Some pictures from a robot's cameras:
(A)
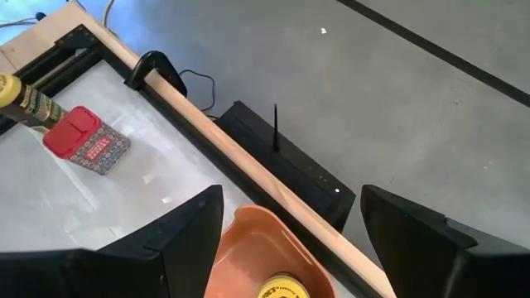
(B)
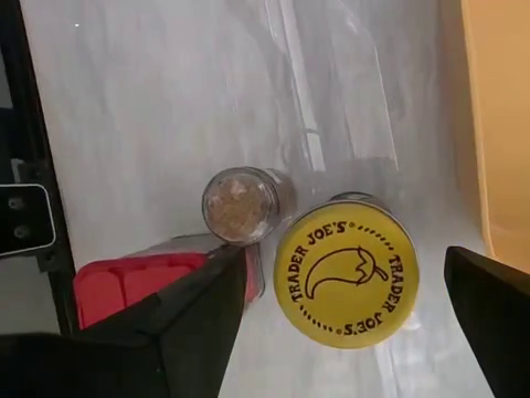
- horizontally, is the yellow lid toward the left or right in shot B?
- right
